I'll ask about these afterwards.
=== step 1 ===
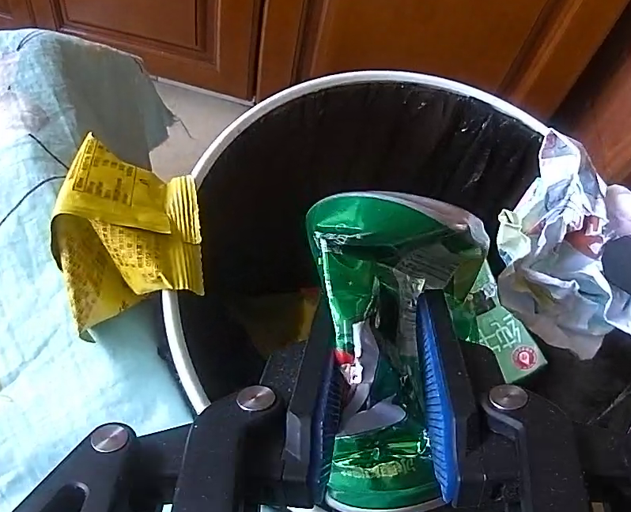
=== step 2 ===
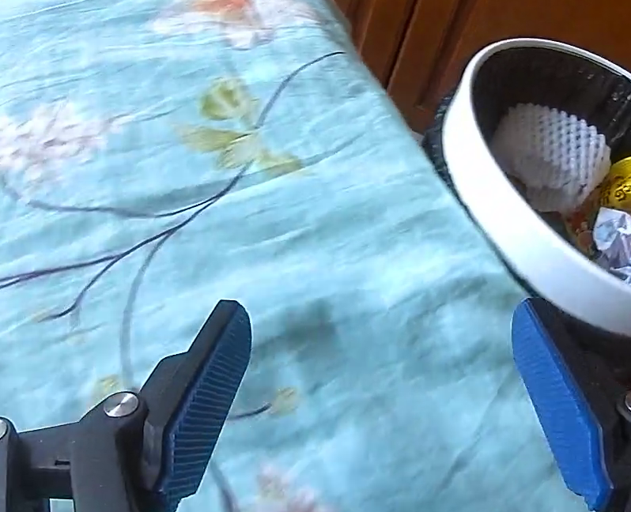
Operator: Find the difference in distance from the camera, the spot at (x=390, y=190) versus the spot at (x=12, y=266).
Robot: approx. 4.8 centimetres
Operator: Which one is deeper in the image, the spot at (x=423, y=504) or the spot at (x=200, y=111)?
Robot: the spot at (x=200, y=111)
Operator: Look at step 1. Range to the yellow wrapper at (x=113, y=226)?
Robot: approx. 15.3 centimetres
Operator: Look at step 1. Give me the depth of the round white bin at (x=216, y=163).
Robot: approx. 19.1 centimetres
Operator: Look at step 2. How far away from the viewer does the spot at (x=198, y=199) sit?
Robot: approx. 21.7 centimetres
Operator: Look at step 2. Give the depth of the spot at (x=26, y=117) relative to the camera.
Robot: approx. 22.7 centimetres
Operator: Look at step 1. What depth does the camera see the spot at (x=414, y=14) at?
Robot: approx. 57.9 centimetres
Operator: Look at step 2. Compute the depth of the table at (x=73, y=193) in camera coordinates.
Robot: approx. 20.9 centimetres
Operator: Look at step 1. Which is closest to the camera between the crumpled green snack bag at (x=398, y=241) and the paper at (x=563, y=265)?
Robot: the crumpled green snack bag
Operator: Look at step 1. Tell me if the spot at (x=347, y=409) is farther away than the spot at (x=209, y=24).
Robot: no
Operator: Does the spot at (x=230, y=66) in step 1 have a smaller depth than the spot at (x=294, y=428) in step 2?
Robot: no
